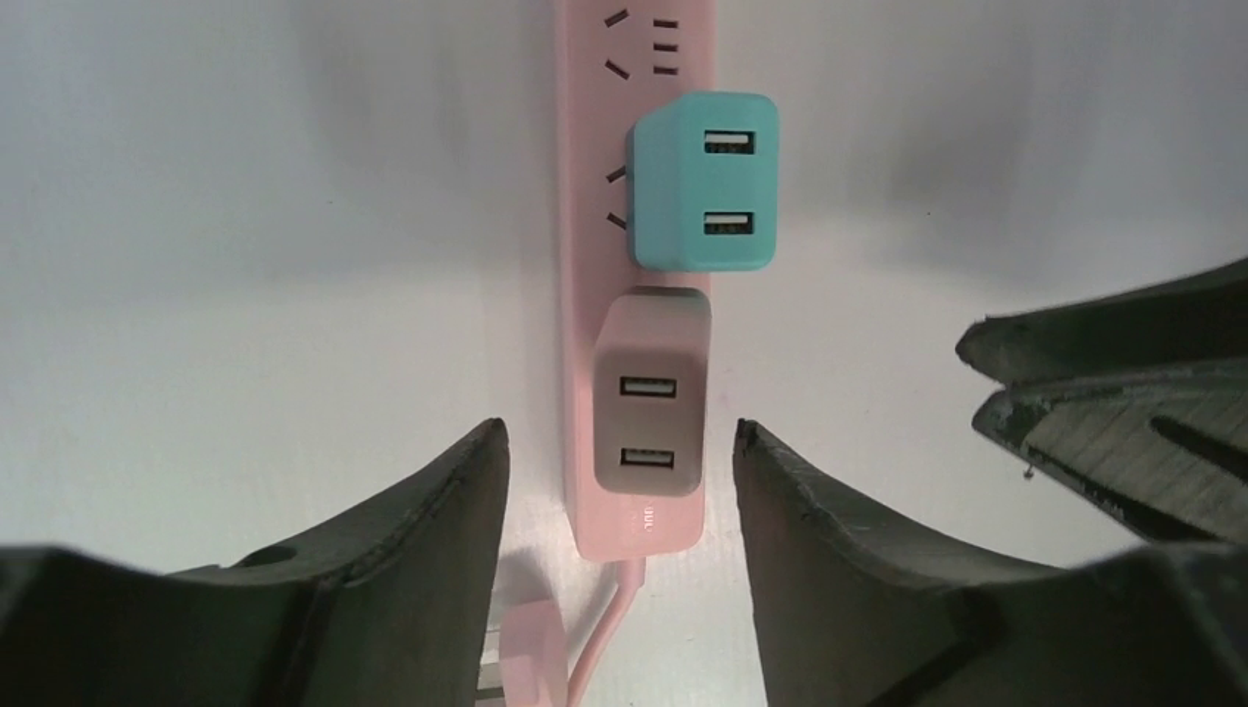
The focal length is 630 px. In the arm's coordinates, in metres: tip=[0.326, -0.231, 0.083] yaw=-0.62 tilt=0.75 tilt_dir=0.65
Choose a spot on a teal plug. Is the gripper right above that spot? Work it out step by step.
Teal plug: pixel (704, 143)
Going straight down, the gripper lands at: (620, 431)
Error right in the picture ≈ 0.019 m
Error up in the picture ≈ 0.065 m
Picture right, in the arm's axes = (cos(yaw), sin(yaw)) = (cos(-0.62), sin(-0.62)) = (0.814, -0.581)
Picture up, in the arm's axes = (-sin(yaw), cos(yaw)) = (0.581, 0.814)
Move = error right * picture right + error up * picture up = 0.019 * (0.814, -0.581) + 0.065 * (0.581, 0.814) = (0.053, 0.042) m
Target = tip + move = (0.326, -0.231) + (0.053, 0.042) = (0.379, -0.189) m
Length of the move = sqrt(0.053^2 + 0.042^2) = 0.068 m
Lined up (within 0.02 m)? 0.068 >= 0.02, so no
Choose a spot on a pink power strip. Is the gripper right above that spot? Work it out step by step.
Pink power strip: pixel (635, 44)
Going straight down, the gripper lands at: (620, 431)
Error right in the picture ≈ 0.016 m
Error up in the picture ≈ 0.098 m
Picture right, in the arm's axes = (cos(yaw), sin(yaw)) = (cos(-0.62), sin(-0.62)) = (0.814, -0.581)
Picture up, in the arm's axes = (-sin(yaw), cos(yaw)) = (0.581, 0.814)
Move = error right * picture right + error up * picture up = 0.016 * (0.814, -0.581) + 0.098 * (0.581, 0.814) = (0.070, 0.070) m
Target = tip + move = (0.326, -0.231) + (0.070, 0.070) = (0.396, -0.161) m
Length of the move = sqrt(0.070^2 + 0.070^2) = 0.099 m
Lined up (within 0.02 m)? 0.099 >= 0.02, so no
